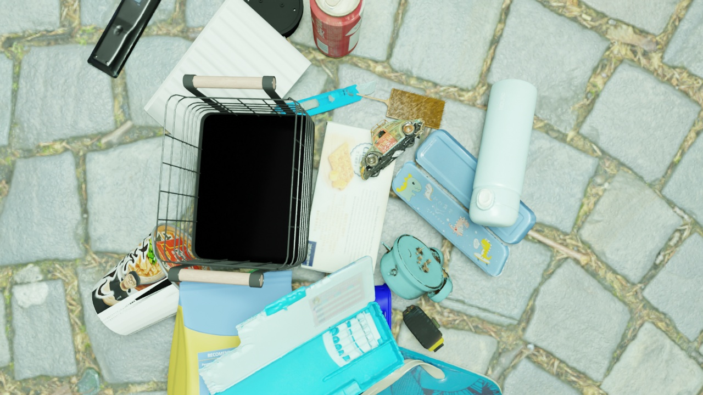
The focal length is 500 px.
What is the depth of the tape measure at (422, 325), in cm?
72.3
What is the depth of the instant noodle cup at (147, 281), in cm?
68.4
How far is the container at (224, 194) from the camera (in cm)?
63.2
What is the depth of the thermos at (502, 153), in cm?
69.9
